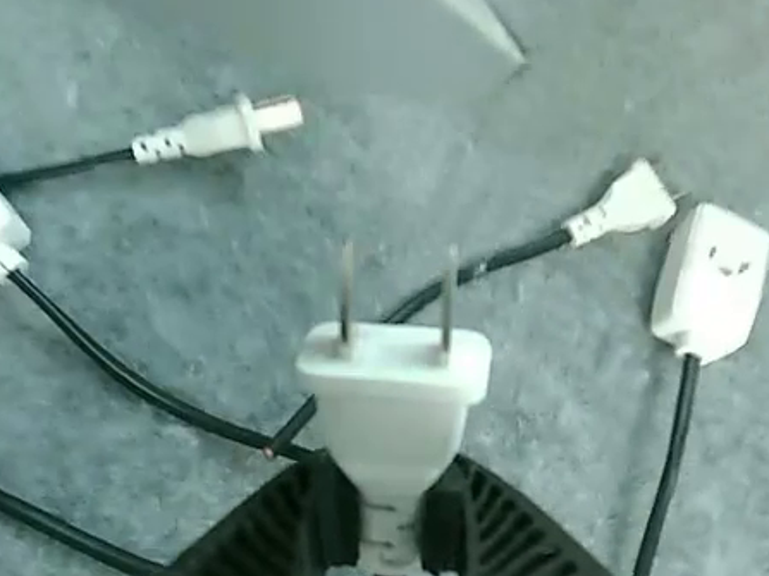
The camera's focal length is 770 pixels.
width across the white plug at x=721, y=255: 3.2 cm
